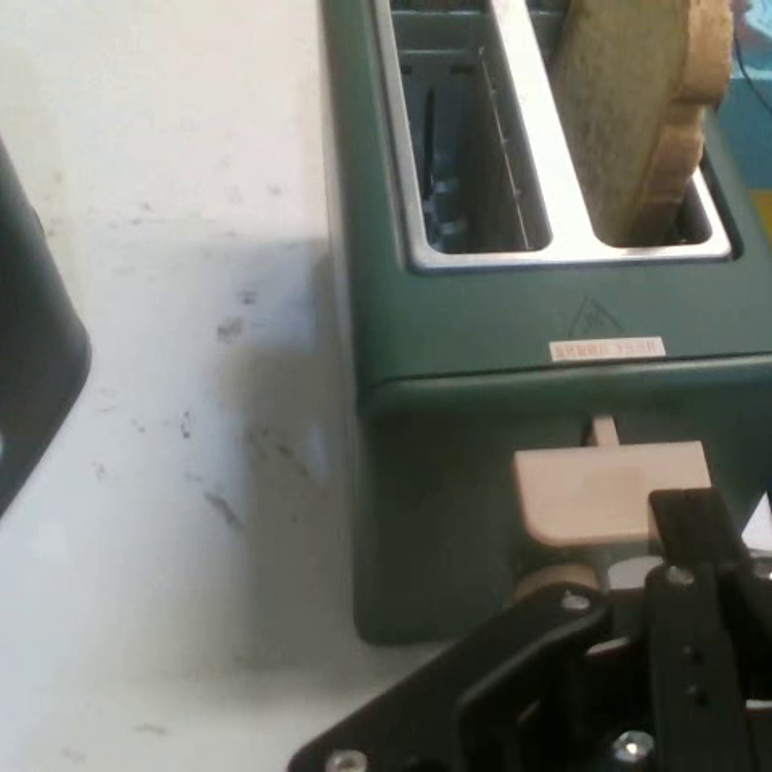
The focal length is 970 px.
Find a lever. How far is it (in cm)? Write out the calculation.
Pixel: (603, 489)
Opposite edges: (519, 487), (708, 472)
Size in the image = √((708 - 519)² + (487 - 472)²) = 190 px
Physical size ≈ 5.0 cm
Depth = focal length · physical size / size in the image = 970 · 5.0 / 190 = 25.5 cm
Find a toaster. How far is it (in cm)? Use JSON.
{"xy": [579, 370], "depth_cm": 24.8}
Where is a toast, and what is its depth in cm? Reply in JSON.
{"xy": [637, 114], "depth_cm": 29.5}
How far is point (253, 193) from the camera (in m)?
0.496
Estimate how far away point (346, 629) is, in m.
0.362
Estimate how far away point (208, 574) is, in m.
0.369
